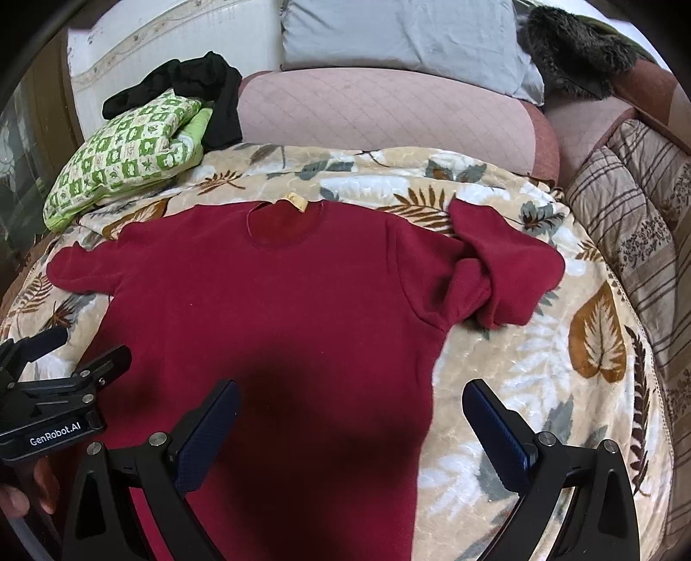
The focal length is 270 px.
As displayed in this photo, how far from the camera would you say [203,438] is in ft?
0.240

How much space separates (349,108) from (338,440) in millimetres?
516

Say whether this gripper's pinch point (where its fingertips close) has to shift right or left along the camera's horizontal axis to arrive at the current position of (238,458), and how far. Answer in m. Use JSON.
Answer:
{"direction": "left", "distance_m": 0.078}

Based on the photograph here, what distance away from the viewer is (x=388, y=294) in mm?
247

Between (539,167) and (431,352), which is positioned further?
(539,167)

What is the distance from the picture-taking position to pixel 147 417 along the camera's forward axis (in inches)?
6.40

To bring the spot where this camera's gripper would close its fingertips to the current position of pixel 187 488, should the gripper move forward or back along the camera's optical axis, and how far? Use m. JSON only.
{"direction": "back", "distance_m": 0.073}

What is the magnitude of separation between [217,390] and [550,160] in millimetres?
675

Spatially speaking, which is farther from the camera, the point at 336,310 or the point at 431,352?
the point at 336,310

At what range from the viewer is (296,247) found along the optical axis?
0.292 m

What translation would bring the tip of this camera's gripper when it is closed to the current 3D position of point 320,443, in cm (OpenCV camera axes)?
(-2.0, 5.7, 3.6)

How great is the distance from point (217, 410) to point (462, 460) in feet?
0.558

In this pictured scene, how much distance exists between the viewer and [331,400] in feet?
0.606

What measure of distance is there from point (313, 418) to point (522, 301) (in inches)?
7.56

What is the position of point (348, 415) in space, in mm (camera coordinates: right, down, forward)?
(1, 77, 178)

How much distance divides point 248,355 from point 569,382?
0.303m

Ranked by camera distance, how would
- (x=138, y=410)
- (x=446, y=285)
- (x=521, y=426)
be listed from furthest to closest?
(x=446, y=285) > (x=138, y=410) > (x=521, y=426)

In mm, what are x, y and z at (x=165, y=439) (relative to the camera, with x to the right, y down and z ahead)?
(-58, 42, 62)

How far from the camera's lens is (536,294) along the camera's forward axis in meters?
0.193

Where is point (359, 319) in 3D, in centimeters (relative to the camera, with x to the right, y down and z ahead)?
(1.0, 1.1, 22.5)

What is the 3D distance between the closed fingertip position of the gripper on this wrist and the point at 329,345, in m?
0.084

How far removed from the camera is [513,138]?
0.377m

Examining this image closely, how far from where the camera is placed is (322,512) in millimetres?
134

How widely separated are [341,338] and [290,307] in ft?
0.184

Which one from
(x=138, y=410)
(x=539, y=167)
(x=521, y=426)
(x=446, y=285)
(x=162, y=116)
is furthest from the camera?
(x=539, y=167)

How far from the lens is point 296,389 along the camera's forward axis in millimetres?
190
